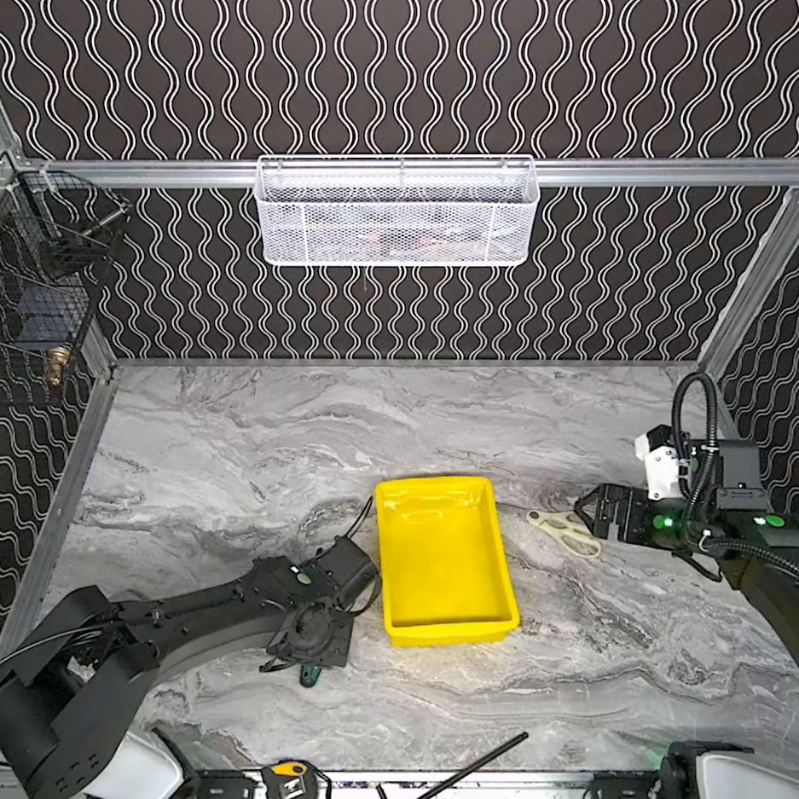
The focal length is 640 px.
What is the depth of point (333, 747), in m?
0.807
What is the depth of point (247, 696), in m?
0.849
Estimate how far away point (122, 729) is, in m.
0.458
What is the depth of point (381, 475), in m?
1.072
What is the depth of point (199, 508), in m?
1.031
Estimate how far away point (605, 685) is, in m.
0.855
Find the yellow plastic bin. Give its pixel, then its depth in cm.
(446, 571), 94.0 cm
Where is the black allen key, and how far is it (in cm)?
(466, 770), 78.3 cm
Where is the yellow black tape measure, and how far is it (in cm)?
(291, 784), 74.9 cm
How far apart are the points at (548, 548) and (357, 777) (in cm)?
42.9
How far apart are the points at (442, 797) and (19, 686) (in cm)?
52.7
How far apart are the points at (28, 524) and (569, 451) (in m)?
0.905
